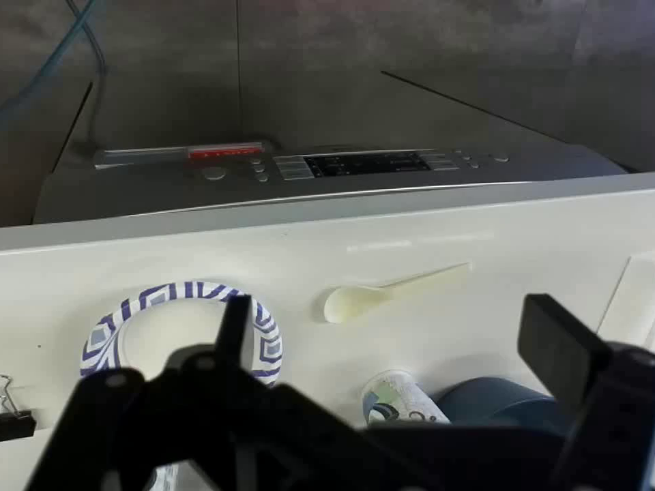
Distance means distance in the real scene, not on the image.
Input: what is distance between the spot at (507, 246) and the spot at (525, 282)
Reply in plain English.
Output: I'd say 5.4cm.
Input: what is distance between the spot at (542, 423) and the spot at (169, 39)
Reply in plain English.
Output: I'd say 106.1cm.
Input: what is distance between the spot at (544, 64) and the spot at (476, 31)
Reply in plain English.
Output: I'd say 24.4cm.
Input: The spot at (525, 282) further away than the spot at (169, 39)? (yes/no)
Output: No
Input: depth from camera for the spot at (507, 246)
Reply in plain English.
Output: The spot at (507, 246) sits about 47.7cm away.
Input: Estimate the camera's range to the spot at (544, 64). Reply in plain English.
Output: It's roughly 144.6cm from the lens.
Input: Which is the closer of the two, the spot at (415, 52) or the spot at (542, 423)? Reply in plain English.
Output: The spot at (542, 423) is closest.
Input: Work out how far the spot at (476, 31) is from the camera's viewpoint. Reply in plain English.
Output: Looks like 134.7cm.
